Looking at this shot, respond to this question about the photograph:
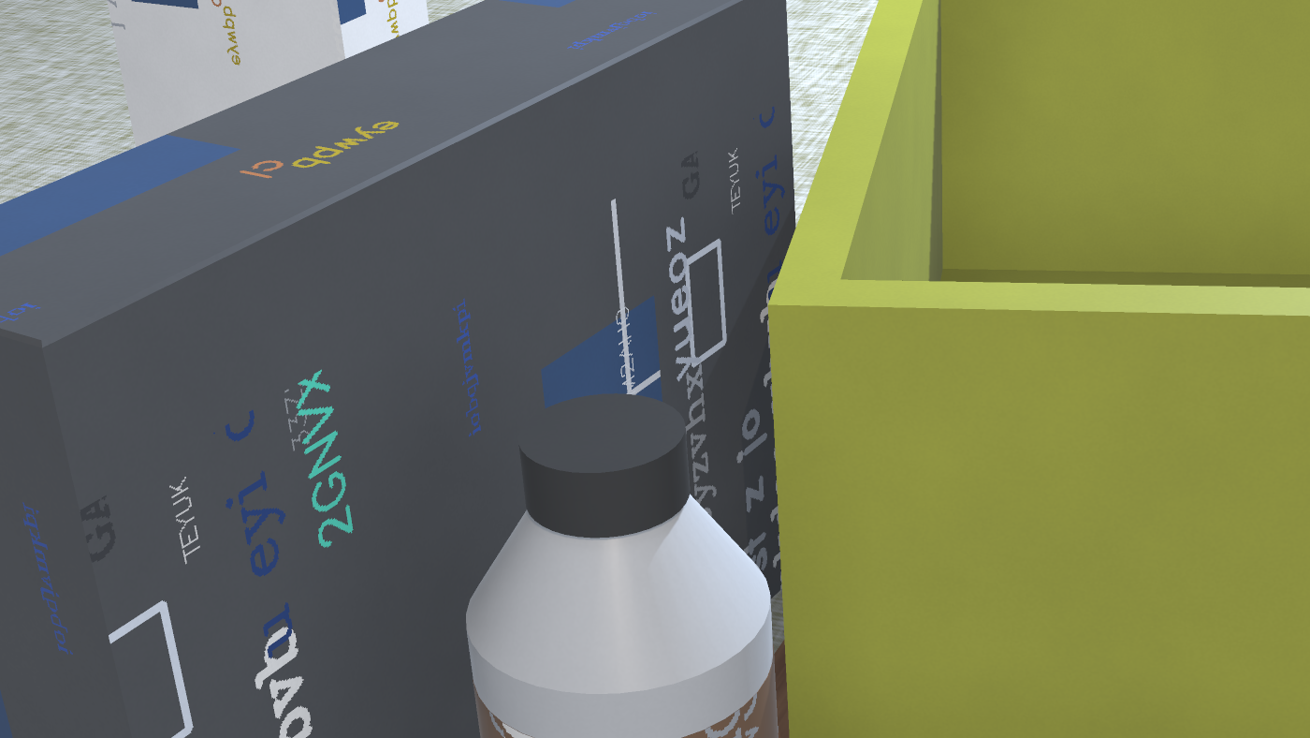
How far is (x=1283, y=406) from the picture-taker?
380mm

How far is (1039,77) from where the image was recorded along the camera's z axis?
655 mm

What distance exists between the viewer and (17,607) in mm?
337

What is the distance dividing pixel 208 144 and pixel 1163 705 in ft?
0.749

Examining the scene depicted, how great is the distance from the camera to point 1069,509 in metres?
0.400

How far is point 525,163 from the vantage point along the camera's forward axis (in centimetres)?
39.1

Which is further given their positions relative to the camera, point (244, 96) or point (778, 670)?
point (244, 96)

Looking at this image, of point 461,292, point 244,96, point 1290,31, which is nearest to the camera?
point 461,292

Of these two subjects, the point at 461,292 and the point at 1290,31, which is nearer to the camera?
the point at 461,292

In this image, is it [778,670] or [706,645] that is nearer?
[706,645]

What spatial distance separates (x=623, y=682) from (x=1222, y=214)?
1.285ft

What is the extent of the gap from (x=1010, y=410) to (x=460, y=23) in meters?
0.152

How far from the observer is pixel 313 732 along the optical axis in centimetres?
37.2

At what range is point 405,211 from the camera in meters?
0.364

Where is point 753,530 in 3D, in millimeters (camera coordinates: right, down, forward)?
(25, 41, 500)

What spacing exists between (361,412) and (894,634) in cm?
13.0

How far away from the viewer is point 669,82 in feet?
1.404

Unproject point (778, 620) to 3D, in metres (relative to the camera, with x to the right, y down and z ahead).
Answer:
(0.032, 0.065, 0.508)

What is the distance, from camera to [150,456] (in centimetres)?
32.3

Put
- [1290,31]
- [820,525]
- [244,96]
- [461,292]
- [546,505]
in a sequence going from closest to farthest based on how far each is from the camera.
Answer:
[546,505] < [461,292] < [820,525] < [244,96] < [1290,31]

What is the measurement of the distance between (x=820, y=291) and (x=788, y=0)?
65.3cm

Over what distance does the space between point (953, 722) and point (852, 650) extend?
1.09 inches

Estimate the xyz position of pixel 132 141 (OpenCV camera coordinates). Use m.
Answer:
(-0.238, -0.103, 0.893)
